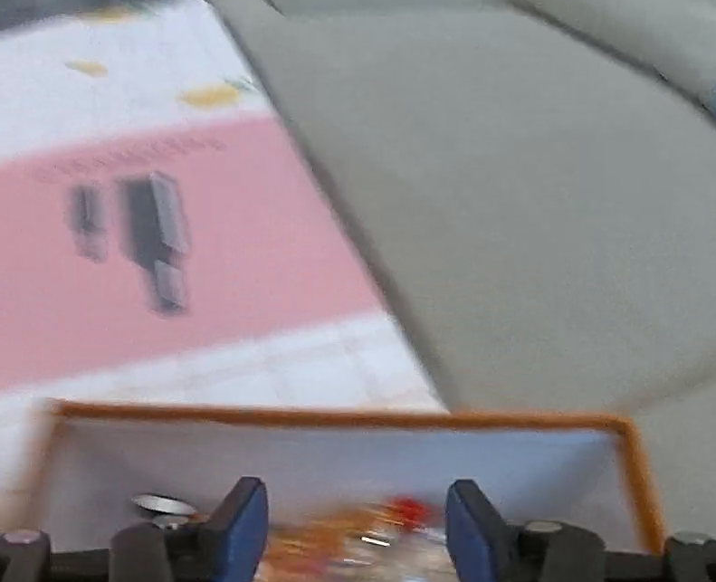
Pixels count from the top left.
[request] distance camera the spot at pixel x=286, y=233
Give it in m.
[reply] 0.503 m.
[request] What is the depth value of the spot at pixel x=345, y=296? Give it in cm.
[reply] 45.3 cm.
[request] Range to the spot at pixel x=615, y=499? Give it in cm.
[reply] 23.5 cm.
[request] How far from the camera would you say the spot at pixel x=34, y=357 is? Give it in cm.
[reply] 39.7 cm.
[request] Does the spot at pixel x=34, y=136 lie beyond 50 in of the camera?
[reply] No.
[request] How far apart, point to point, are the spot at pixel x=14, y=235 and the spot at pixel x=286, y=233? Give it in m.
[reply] 0.220 m.
